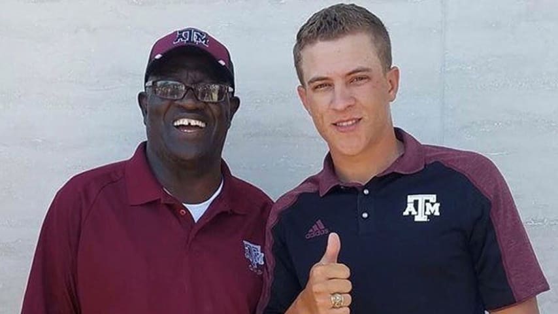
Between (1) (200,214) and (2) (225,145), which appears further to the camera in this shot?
(2) (225,145)

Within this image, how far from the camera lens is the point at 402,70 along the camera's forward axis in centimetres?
314

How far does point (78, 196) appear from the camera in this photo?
2414mm

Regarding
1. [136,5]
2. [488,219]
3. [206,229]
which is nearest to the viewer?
[488,219]

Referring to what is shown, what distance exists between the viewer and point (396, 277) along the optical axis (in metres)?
2.13

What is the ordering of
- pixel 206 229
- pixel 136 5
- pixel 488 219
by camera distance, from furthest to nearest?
pixel 136 5 > pixel 206 229 > pixel 488 219

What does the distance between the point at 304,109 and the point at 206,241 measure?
3.14 feet

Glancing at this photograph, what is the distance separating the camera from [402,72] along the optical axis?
3.15 metres

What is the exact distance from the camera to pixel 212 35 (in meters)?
3.19

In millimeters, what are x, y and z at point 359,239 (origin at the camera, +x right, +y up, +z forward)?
(214, -221, 2178)

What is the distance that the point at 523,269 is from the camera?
2066 millimetres

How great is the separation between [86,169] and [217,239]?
982mm

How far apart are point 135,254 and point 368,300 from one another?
0.70 meters

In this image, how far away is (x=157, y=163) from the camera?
100 inches

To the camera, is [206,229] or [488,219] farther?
[206,229]

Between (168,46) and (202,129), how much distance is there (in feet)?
0.95

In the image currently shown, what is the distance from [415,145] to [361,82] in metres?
0.25

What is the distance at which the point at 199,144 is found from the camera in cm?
247

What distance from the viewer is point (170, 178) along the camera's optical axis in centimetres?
253

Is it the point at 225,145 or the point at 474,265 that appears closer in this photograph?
the point at 474,265

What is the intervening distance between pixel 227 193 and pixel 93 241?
17.7 inches

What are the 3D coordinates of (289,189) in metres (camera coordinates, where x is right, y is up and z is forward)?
(0.04, -0.13, 3.27)

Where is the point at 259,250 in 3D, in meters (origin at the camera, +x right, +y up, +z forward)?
(-0.06, -0.29, 2.54)
